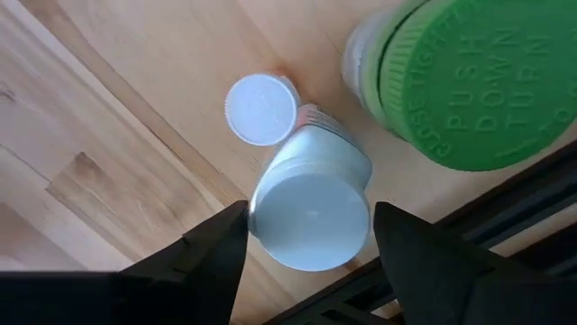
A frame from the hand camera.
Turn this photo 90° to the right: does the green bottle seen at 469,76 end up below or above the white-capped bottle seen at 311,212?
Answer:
Below.
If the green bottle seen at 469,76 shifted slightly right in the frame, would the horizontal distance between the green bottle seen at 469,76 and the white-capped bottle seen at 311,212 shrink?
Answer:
No.
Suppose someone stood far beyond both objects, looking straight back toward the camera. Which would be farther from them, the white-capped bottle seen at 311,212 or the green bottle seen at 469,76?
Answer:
The green bottle.
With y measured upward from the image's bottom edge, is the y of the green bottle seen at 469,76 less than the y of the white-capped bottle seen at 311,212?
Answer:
No.
